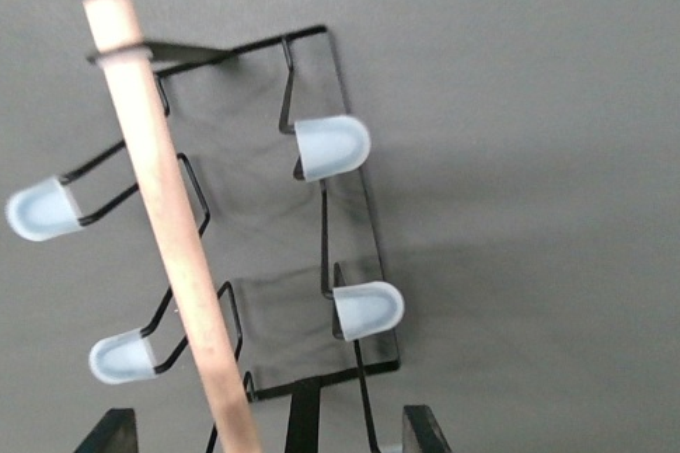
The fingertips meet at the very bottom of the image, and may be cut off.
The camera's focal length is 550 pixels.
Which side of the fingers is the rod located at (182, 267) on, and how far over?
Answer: Left 1.2 inches.
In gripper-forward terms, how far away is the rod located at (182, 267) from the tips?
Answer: Approximately 0.7 inches.
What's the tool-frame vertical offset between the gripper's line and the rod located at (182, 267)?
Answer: Up 2.1 inches.
